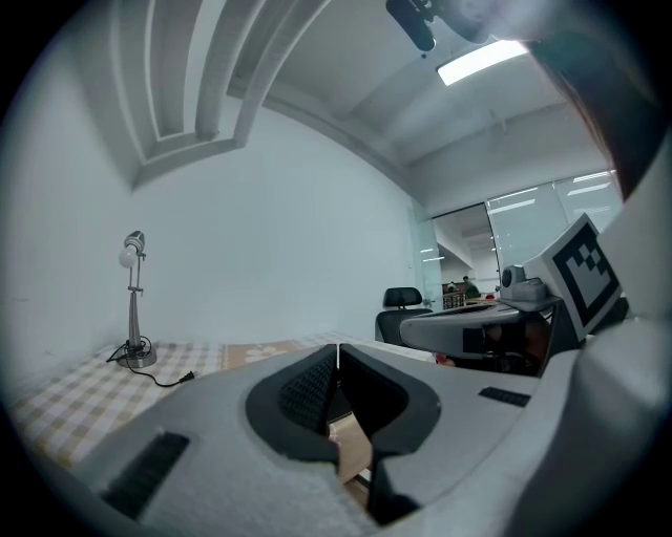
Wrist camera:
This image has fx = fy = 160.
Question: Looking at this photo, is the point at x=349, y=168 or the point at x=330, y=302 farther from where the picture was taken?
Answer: The point at x=349, y=168

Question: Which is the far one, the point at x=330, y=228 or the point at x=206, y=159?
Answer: The point at x=330, y=228

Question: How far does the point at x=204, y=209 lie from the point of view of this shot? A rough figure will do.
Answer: Around 62 cm

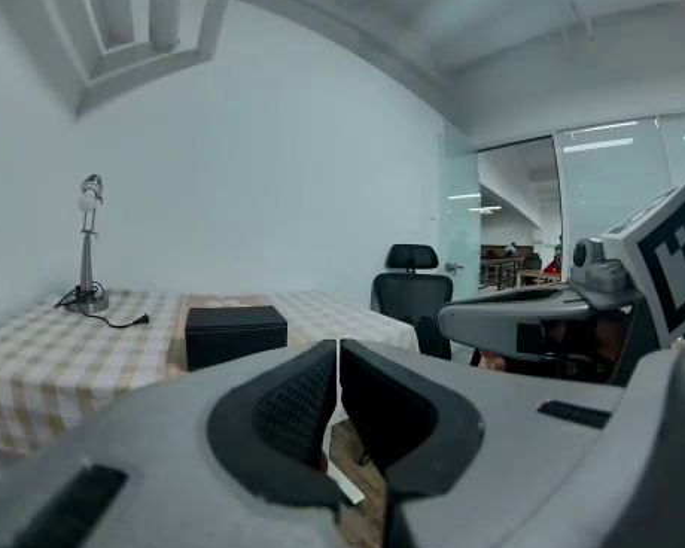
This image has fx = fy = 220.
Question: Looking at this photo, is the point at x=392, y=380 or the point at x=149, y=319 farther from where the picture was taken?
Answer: The point at x=149, y=319

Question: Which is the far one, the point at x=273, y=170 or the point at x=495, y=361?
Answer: The point at x=273, y=170

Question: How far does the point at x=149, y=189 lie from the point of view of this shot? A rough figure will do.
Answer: Around 68 cm

